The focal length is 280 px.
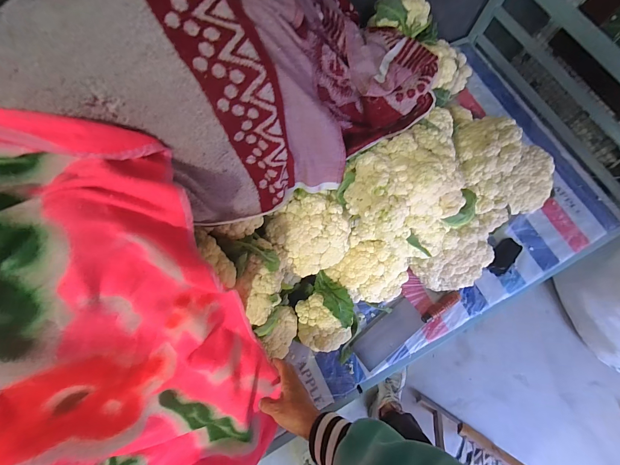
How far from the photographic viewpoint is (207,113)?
0.345 m

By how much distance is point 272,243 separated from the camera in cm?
56.6

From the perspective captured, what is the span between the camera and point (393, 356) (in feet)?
2.172

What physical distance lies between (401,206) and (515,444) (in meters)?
1.108

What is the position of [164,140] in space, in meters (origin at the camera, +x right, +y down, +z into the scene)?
(-0.187, -0.117, 0.354)

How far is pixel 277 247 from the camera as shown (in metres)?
0.564

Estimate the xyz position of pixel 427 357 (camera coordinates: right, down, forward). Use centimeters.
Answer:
(44.0, 46.9, 103.7)

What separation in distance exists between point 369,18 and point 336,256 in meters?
0.599

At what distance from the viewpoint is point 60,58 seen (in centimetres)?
28.5

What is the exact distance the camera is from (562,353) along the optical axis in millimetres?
1061

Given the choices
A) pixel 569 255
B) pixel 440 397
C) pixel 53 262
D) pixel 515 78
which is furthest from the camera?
pixel 440 397

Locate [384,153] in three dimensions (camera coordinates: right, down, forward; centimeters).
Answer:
(13.2, -14.0, 49.2)

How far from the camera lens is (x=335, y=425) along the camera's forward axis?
0.372m

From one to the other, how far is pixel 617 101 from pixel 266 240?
4.631 feet

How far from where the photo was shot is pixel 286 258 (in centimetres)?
56.1

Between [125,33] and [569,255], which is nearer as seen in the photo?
[125,33]

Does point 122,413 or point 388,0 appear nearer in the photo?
point 122,413

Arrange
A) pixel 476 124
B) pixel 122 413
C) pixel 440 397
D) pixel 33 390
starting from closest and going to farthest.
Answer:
1. pixel 33 390
2. pixel 122 413
3. pixel 476 124
4. pixel 440 397

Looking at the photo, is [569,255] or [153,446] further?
[569,255]

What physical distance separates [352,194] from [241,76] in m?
0.279

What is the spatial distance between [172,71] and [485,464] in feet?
3.441

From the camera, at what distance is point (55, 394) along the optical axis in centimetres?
34.5

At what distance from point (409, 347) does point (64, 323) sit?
653 mm
